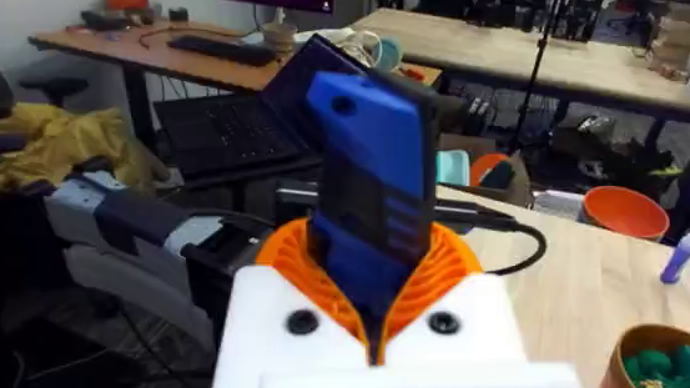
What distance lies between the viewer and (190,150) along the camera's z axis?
83.2 cm

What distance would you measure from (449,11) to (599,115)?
1.341 metres

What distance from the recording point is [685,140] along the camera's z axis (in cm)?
315.3

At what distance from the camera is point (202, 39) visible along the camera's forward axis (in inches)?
68.38

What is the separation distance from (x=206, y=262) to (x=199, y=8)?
2.340 metres

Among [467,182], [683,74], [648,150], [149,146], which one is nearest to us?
[467,182]

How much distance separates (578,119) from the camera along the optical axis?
307.5 centimetres

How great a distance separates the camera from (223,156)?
0.818 m

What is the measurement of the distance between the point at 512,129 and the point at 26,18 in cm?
245.8

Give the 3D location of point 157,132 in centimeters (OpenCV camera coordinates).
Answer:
(-89.0, -29.2, 220.6)

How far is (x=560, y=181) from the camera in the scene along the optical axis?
8.546 ft

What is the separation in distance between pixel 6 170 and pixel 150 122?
2.870 ft

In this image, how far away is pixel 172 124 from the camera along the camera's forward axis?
0.912 m

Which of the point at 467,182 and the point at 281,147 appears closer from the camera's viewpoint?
the point at 281,147

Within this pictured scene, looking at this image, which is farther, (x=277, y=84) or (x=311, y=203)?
(x=277, y=84)

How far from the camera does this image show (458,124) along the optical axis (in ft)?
7.715

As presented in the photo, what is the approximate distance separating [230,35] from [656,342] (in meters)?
1.760

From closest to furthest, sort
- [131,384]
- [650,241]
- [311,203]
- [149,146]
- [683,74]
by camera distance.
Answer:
[311,203] < [650,241] < [131,384] < [149,146] < [683,74]

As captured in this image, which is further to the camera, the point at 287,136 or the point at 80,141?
the point at 80,141

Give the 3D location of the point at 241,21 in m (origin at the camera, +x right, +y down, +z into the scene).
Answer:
(-0.605, -1.011, 2.695)

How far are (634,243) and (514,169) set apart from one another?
12.93 inches

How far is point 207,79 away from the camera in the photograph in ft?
4.764

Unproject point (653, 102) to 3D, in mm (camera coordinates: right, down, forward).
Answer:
(1401, -415, 2022)
